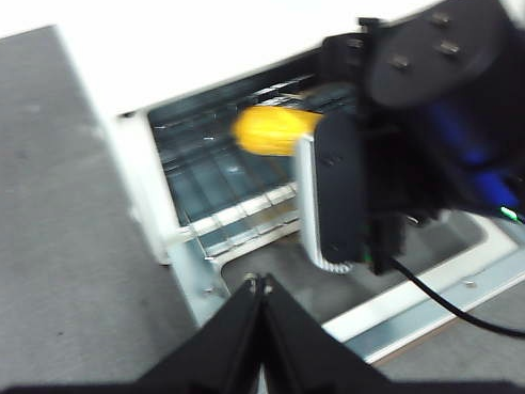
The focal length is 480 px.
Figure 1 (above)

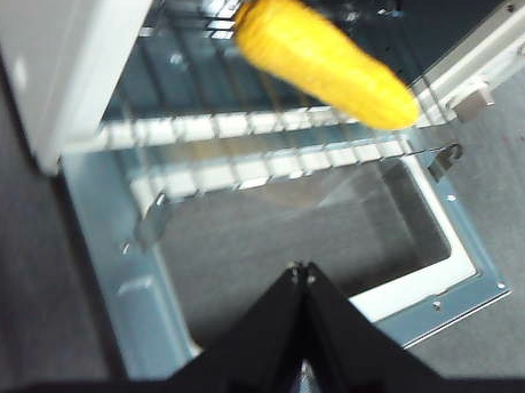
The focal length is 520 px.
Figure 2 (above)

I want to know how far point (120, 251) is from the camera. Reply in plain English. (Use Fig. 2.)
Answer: Roughly 0.271 meters from the viewpoint.
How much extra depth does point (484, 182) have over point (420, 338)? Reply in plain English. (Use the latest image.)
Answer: Approximately 0.190 meters.
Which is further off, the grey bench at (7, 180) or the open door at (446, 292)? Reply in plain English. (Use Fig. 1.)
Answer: Farther: the grey bench
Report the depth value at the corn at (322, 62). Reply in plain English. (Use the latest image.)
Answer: The camera is 0.294 meters from the corn at (322, 62).
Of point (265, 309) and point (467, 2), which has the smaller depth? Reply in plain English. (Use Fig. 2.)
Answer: Looks like point (265, 309).
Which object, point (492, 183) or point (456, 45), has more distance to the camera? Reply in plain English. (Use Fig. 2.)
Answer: I think point (492, 183).
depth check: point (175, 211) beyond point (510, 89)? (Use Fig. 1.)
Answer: Yes
